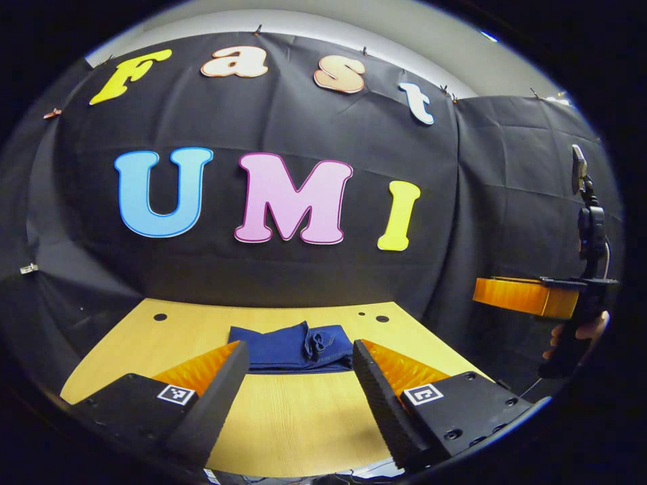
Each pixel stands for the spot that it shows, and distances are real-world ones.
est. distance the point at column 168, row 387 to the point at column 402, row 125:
97 cm.
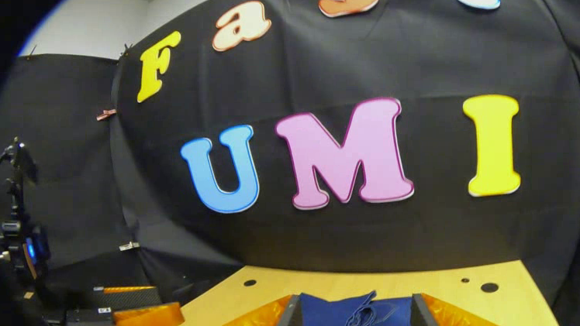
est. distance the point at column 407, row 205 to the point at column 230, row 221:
63 cm.
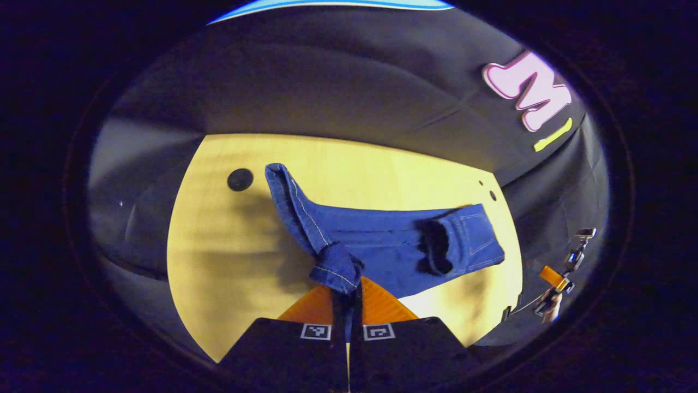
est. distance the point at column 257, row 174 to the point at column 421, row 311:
45 cm.
